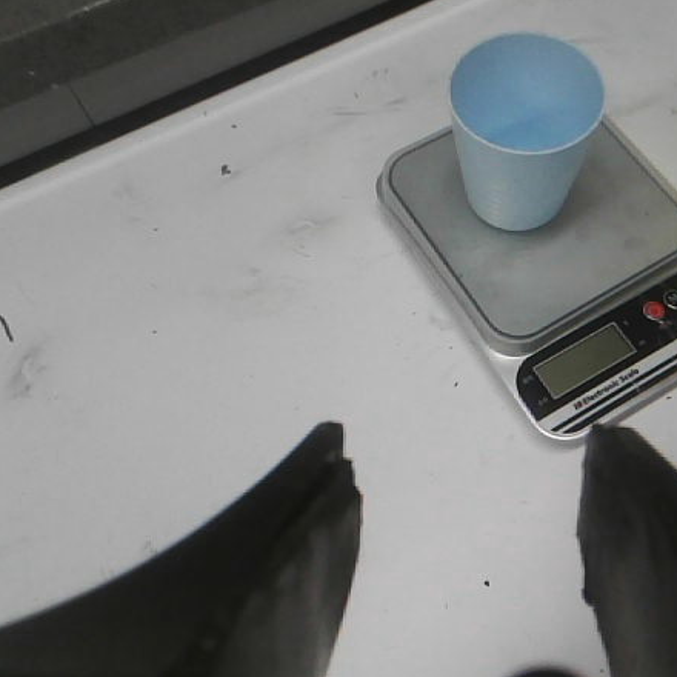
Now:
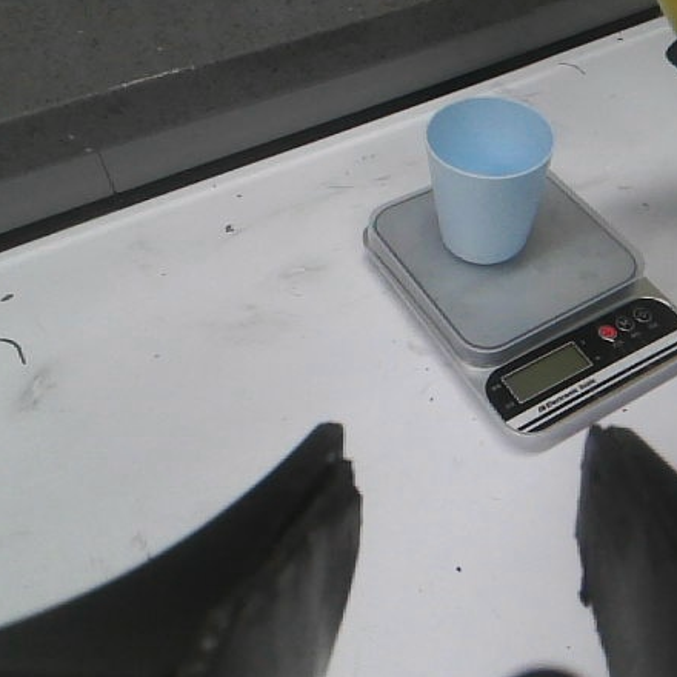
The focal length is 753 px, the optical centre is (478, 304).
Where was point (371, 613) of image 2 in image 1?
[395, 634]
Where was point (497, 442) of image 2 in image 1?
[529, 438]
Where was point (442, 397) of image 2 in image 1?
[467, 383]
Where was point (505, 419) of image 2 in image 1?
[537, 418]
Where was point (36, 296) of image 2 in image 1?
[17, 256]
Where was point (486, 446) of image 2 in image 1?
[517, 442]
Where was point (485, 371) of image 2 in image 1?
[515, 359]
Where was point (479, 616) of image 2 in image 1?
[508, 639]
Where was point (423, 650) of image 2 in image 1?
[450, 676]
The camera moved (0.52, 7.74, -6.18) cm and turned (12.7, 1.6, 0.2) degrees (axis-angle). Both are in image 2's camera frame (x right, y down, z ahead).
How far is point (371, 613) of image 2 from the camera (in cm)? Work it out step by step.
Same point in image 1: (395, 634)
Lens distortion: small
Corrected for the turn = (395, 634) rotated by (-12.7, -1.6, -0.2) degrees = (362, 861)
Parallax in y = 861 - 613 = 248 px
Pixels from centre = 861 - 304 = 557 px
Depth = (focal length * move down - pixels from centre * move ahead) / parallax = (753 * 7.74 - 557 * (-6.18)) / 248 = (5828.22 - (-3442.26)) / 248 = 9270.48 / 248 = 37.4 cm
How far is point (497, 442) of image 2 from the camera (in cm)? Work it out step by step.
Same point in image 1: (529, 438)
Lens distortion: small
Corrected for the turn = (529, 438) rotated by (-12.7, -1.6, -0.2) degrees = (511, 620)
Parallax in y = 620 - 442 = 178 px
Pixels from centre = 620 - 304 = 316 px
Depth = (focal length * move down - pixels from centre * move ahead) / parallax = (753 * 7.74 - 316 * (-6.18)) / 178 = (5828.22 - (-1952.88)) / 178 = 7781.1 / 178 = 43.7 cm
